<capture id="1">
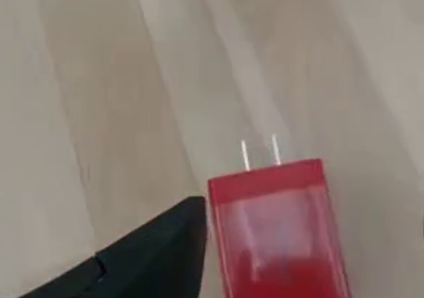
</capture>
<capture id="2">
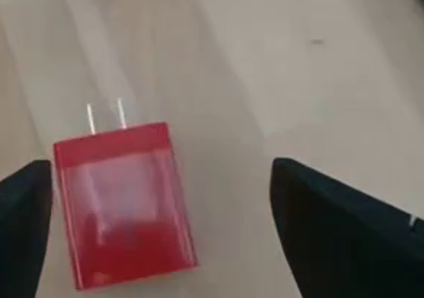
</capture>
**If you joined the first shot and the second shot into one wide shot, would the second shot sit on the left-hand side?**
no

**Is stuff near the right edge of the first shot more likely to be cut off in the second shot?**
no

